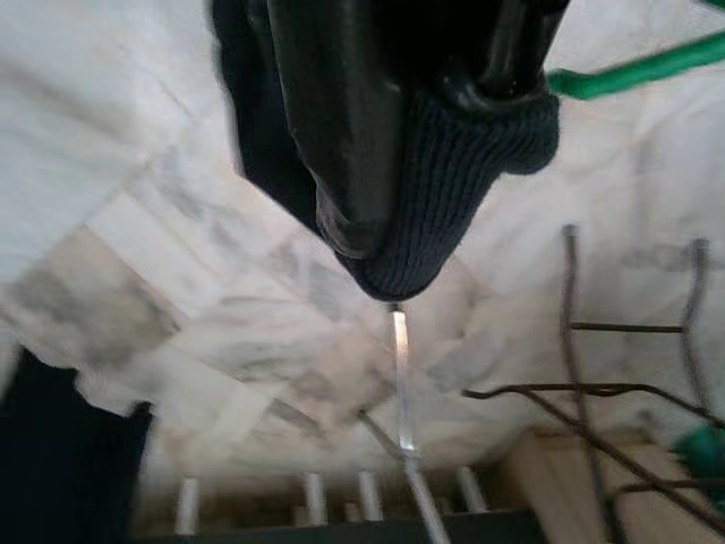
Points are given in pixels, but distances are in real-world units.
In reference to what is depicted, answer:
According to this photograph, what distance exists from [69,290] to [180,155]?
0.371 m

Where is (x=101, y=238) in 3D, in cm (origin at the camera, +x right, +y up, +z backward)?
(-47.5, 7.8, -82.2)

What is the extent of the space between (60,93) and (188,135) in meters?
0.182

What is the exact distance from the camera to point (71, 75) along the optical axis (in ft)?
2.135

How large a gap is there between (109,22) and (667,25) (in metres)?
0.906

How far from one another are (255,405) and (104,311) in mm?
453

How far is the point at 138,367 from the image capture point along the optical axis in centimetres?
102.5

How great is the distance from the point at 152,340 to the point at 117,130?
46.3 cm

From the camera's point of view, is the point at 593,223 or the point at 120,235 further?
the point at 593,223

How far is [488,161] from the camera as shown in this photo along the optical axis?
6.7 centimetres

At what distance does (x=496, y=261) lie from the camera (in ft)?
3.344

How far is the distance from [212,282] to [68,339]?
33.3 centimetres

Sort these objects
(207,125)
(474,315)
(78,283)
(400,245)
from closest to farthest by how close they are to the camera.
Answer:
1. (400,245)
2. (207,125)
3. (78,283)
4. (474,315)

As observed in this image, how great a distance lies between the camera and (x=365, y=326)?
1077 mm

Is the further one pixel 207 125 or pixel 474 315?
pixel 474 315

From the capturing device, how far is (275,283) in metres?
0.951

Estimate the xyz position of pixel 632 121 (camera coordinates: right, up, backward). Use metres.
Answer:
(0.533, 0.314, -0.882)

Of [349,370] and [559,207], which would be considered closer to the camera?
[559,207]

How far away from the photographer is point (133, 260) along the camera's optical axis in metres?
0.857

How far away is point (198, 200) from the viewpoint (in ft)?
2.654

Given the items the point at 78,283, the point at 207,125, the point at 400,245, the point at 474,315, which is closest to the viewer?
the point at 400,245

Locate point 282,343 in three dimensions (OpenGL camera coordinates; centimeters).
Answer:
(-18.5, -14.7, -106.3)

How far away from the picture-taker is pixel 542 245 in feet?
3.350
